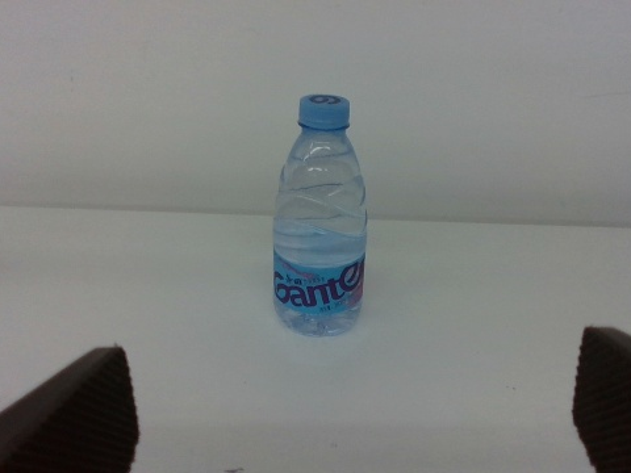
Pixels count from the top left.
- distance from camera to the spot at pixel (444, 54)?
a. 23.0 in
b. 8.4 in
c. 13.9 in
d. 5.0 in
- a.
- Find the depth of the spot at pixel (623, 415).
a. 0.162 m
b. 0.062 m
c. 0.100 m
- c.
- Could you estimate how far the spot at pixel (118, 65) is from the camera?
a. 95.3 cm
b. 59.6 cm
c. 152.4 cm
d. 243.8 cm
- b.
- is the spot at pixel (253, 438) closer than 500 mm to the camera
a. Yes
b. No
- a.
